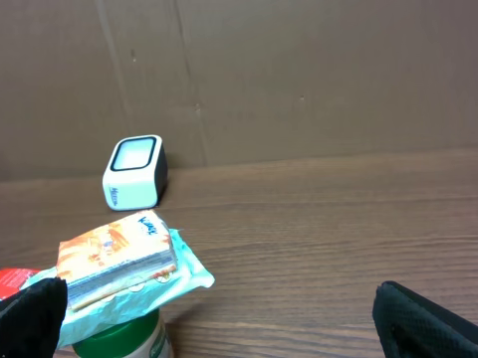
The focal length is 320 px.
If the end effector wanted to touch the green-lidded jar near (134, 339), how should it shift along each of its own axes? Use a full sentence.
To land the fingertips on the green-lidded jar near (134, 339), translate the gripper 6.0 cm to the left, 12.1 cm down and 8.2 cm forward.
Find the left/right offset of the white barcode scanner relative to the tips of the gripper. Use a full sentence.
The off-center distance of the white barcode scanner from the gripper centerline is 13.9 cm to the left.
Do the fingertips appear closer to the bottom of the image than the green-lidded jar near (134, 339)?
No.
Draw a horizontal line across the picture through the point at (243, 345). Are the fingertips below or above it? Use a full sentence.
The fingertips appear above the point at (243, 345) in the picture.
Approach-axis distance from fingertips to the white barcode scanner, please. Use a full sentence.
In the pointing direction, the distance still to close between the jaws and the white barcode scanner is 38.9 cm.
